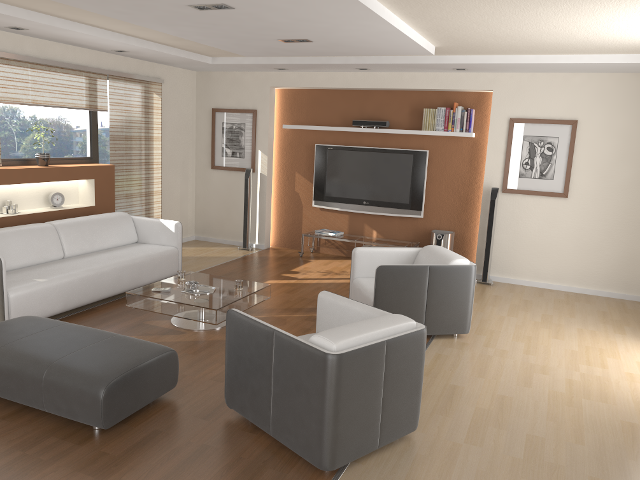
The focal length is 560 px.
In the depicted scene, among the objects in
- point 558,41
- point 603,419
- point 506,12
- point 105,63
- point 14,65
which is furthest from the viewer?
point 105,63

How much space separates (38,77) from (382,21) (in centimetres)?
377

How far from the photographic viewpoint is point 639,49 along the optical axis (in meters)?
5.17

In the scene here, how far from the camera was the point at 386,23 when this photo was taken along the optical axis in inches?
164

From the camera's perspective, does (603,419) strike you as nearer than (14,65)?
Yes

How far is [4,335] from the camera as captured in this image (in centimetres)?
353

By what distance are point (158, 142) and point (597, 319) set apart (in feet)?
18.9

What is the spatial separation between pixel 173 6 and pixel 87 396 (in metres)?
2.65

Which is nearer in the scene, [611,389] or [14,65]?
[611,389]

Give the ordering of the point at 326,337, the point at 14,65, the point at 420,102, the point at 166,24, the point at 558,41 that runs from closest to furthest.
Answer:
the point at 326,337 → the point at 166,24 → the point at 558,41 → the point at 14,65 → the point at 420,102

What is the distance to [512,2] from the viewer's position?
3695mm

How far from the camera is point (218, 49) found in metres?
6.50

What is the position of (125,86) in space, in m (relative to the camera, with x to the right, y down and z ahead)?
(-2.41, -1.90, 6.97)

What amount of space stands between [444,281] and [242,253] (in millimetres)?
3797

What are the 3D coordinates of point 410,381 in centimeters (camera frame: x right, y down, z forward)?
(49, 77, 308)

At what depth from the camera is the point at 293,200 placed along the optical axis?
825 cm

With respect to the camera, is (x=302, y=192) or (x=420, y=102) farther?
(x=302, y=192)

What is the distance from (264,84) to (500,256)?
3.93 m

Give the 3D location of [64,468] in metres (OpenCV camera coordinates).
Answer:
(-1.25, 1.12, 2.77)

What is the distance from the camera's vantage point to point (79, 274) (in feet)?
16.3

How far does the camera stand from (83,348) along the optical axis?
3.37m

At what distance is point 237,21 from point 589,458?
3.82 metres

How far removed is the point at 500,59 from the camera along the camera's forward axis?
591 centimetres
